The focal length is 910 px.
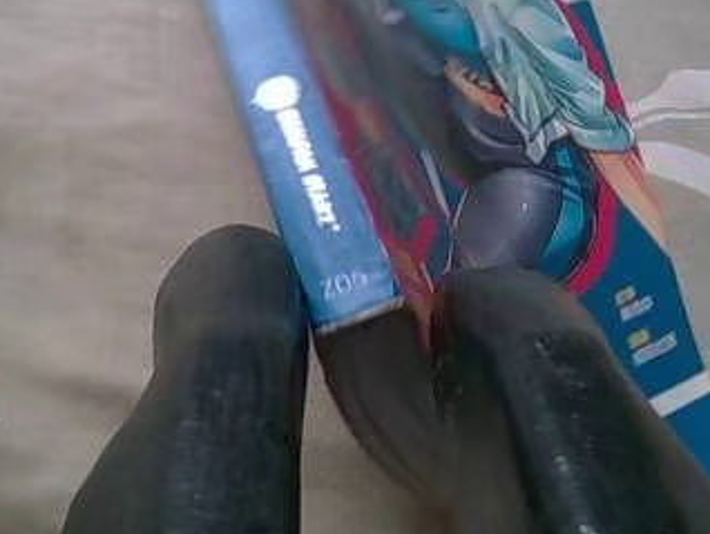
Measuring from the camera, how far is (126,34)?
22.9 centimetres

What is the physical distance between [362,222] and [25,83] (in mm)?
155

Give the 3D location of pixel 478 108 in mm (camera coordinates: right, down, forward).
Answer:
(28, -36, 206)

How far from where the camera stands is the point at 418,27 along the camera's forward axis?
0.665 ft

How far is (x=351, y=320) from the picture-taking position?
9.3 centimetres

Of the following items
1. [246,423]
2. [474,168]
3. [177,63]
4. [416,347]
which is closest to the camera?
[246,423]

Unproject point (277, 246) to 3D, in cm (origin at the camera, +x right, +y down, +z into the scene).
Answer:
(-0.8, -0.2, 9.6)

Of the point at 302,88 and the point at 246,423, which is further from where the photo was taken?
the point at 302,88

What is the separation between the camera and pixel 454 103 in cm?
20.2

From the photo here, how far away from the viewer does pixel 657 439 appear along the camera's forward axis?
0.07m

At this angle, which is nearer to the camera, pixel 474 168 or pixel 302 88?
pixel 302 88

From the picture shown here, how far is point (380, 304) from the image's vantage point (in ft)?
0.30

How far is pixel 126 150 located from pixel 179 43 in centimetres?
3.5

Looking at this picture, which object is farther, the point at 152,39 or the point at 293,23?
the point at 152,39

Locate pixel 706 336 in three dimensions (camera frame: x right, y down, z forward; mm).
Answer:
(76, 15, 199)

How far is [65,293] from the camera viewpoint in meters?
0.20

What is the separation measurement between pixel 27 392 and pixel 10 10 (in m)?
0.11

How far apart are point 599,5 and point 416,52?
0.07 metres

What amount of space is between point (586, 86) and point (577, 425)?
0.576 ft

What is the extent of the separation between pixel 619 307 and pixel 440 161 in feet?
0.17

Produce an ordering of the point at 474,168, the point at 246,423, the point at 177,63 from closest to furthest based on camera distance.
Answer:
the point at 246,423, the point at 474,168, the point at 177,63

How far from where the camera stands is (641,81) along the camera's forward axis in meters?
0.23

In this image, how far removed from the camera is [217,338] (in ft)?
0.24
